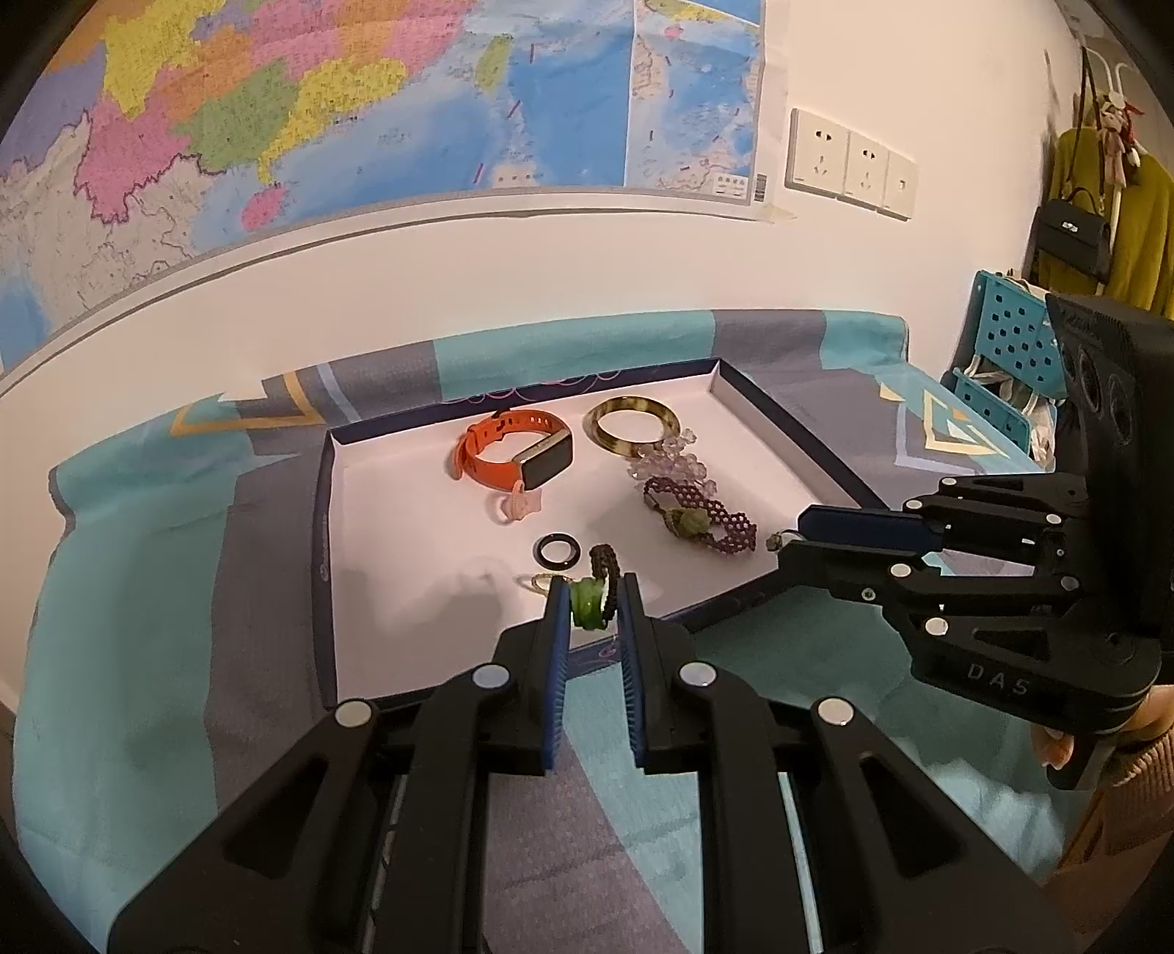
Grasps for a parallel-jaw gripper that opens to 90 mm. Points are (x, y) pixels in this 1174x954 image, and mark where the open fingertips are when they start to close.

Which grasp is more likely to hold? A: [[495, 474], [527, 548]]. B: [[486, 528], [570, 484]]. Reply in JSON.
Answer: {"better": "B", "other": "blocked"}

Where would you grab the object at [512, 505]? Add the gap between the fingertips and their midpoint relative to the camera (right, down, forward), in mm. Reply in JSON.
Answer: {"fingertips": [[485, 514], [569, 494]], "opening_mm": 48, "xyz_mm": [-34, 17, 246]}

